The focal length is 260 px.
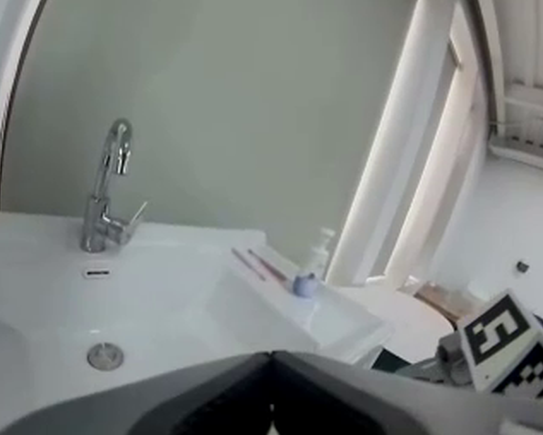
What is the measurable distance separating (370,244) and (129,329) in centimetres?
132.9

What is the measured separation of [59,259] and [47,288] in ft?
0.19

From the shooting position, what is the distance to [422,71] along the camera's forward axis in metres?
1.30

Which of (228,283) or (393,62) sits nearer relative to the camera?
(228,283)

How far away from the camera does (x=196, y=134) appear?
0.73m

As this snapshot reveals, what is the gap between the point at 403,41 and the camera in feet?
4.28

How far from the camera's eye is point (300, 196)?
114.8cm

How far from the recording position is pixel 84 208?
0.58 metres

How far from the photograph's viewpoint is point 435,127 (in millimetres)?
2029

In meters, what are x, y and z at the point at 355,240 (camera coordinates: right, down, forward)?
(0.498, 0.135, 1.486)

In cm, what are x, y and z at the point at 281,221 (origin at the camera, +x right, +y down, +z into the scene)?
(4.5, 1.8, 112.0)

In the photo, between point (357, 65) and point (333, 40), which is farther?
point (357, 65)

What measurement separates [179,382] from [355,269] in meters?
1.51

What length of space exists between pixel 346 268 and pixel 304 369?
150.2 cm

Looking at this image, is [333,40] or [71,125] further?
[333,40]

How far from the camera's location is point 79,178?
55.7 cm

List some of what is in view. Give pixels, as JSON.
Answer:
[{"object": "basin", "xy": [19, 309]}]

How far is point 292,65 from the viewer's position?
0.87 m
